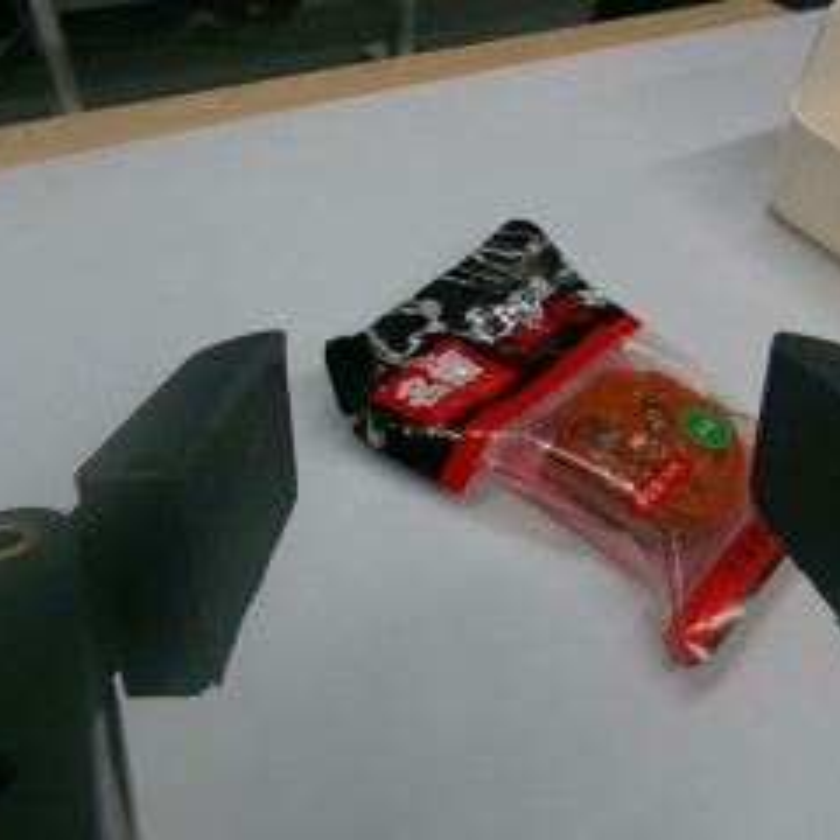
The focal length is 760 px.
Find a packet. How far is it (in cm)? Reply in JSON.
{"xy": [509, 379], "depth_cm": 26.0}
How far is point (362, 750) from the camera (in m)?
0.185
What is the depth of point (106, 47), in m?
1.876
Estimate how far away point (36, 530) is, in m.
0.072
